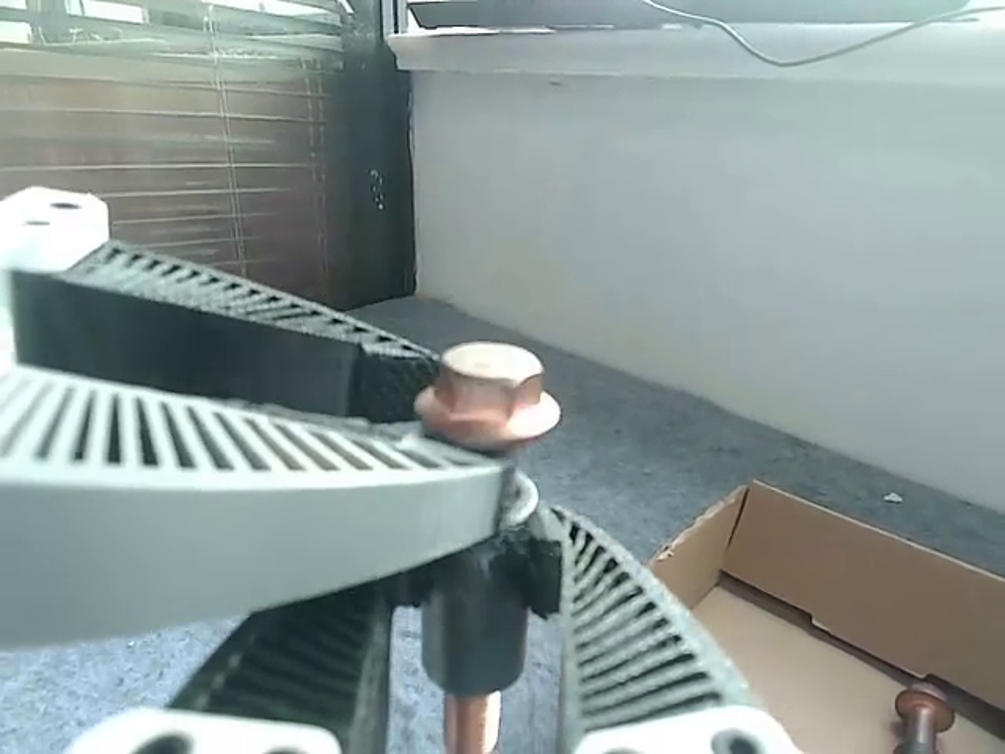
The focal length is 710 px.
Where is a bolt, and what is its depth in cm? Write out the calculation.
Position in the image: (927, 713)
Opposite edges: (900, 717), (953, 717)
Apparent size = 953 − 900 = 53 px
True size ≈ 2.0 cm
Depth = focal length × true size ÷ apparent size = 710 × 2.0 ÷ 53 = 26.8 cm
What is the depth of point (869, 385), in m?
0.473
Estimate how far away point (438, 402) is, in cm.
11.4
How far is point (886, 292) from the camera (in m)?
0.451
